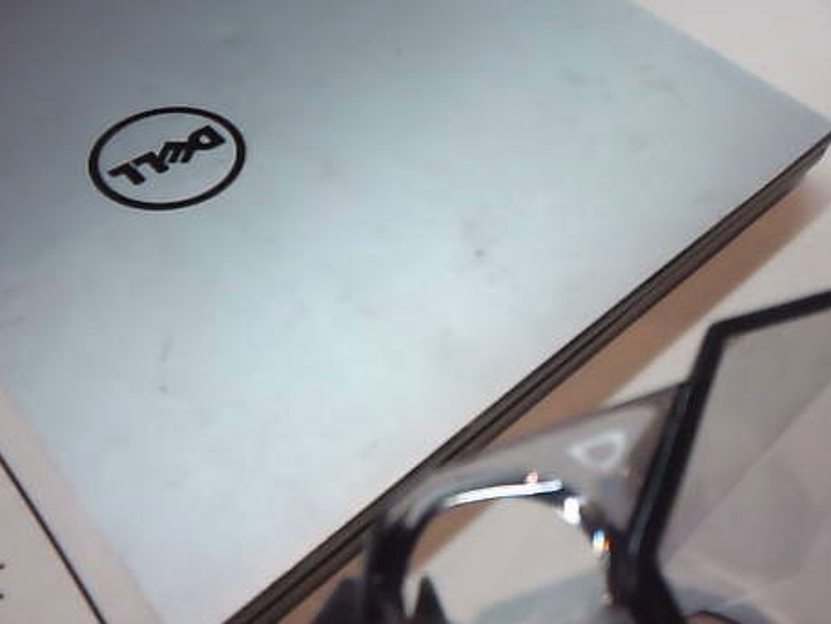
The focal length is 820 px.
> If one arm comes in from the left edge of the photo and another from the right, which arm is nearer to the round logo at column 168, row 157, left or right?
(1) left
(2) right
(1)
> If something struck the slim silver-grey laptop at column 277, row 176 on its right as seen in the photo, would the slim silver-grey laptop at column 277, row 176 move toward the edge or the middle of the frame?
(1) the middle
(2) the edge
(2)
